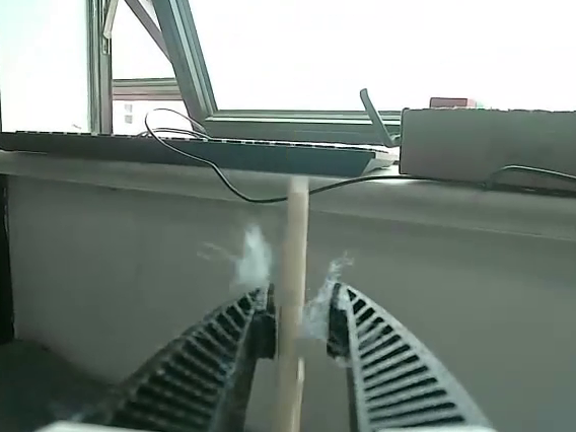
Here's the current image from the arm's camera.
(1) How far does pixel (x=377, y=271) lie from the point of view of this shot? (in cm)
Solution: About 38.6cm
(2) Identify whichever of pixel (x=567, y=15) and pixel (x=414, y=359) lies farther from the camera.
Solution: Pixel (x=567, y=15)
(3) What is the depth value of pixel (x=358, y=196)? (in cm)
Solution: About 36.0cm
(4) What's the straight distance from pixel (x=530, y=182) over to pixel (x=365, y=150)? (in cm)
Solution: About 12.4cm
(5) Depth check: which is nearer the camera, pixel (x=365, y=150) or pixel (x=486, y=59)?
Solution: Pixel (x=365, y=150)
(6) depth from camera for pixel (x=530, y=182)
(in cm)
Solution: About 29.9cm
